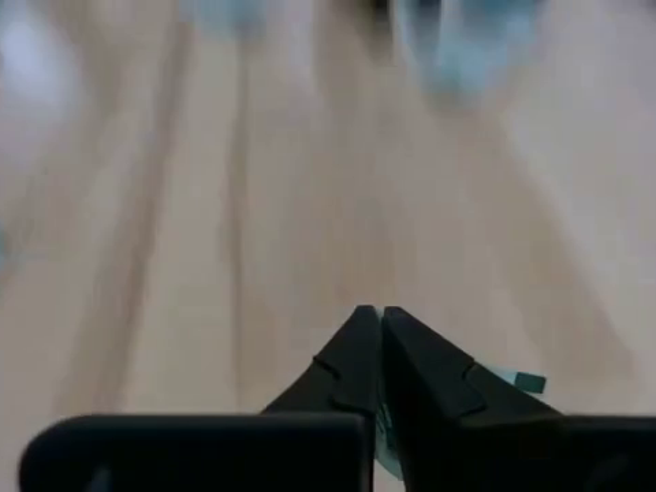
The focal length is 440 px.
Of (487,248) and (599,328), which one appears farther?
(487,248)

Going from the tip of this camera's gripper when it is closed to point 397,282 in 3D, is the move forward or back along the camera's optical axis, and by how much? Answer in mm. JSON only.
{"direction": "forward", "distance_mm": 122}

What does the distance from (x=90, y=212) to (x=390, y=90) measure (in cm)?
23.4

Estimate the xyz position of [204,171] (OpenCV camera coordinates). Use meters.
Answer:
(-0.078, -0.047, 0.279)

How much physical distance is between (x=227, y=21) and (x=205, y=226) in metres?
0.258

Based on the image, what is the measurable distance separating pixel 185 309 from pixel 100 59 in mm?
262

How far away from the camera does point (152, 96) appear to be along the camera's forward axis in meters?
0.330

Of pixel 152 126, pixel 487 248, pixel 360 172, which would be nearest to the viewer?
pixel 487 248

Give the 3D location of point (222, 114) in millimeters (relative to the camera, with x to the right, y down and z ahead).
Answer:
(-77, -95, 321)

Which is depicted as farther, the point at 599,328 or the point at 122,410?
the point at 599,328

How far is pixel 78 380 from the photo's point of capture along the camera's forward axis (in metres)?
0.190

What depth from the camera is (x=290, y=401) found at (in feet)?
0.201

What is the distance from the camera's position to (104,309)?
0.699ft

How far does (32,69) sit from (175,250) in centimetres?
23.4

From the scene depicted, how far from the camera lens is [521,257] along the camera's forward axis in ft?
0.807

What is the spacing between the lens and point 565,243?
0.255 metres

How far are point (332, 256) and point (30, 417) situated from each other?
0.152 meters

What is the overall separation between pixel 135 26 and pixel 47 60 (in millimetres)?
85

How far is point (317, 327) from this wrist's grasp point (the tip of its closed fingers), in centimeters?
10.6

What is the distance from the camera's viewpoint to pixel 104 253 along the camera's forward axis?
0.768 ft

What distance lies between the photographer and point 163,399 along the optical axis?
0.610 feet

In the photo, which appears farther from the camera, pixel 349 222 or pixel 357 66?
pixel 357 66

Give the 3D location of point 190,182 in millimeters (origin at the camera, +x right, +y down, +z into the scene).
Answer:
(-84, -39, 272)

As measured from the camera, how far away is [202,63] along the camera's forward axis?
365 mm

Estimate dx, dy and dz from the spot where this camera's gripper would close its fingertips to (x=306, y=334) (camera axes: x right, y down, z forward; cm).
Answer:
(-2.2, 2.3, 10.0)

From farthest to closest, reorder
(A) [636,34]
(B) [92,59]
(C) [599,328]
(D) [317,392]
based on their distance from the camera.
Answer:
1. (A) [636,34]
2. (B) [92,59]
3. (C) [599,328]
4. (D) [317,392]

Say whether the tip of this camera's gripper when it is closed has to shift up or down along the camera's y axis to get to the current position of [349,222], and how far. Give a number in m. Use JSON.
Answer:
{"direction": "up", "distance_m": 0.033}
